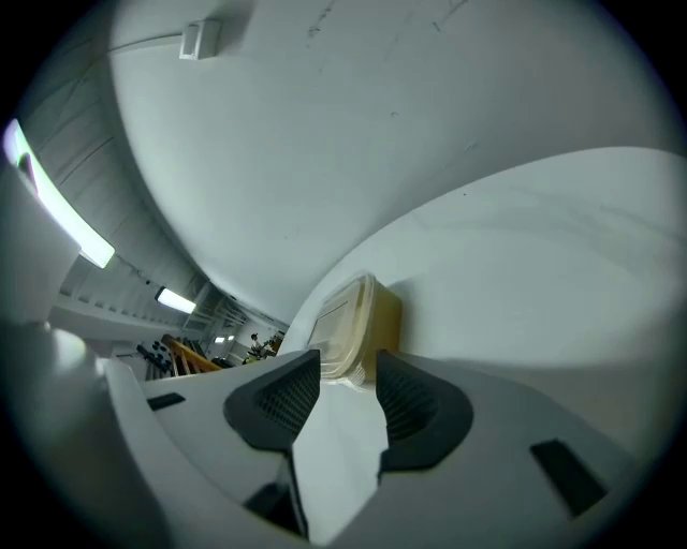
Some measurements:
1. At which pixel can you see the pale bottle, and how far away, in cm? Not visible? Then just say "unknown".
unknown
2. distance camera the surface at (272, 188)
Use cm. Tell me briefly.
40.3 centimeters from the camera.
3. Locate the container and estimate the distance from the camera (cm). Not visible? Then just say "unknown".
(360, 323), 13.1 centimeters
4. Which object has the greater depth, the surface at (246, 206) or the surface at (297, 368)? Tell me briefly.
The surface at (246, 206).
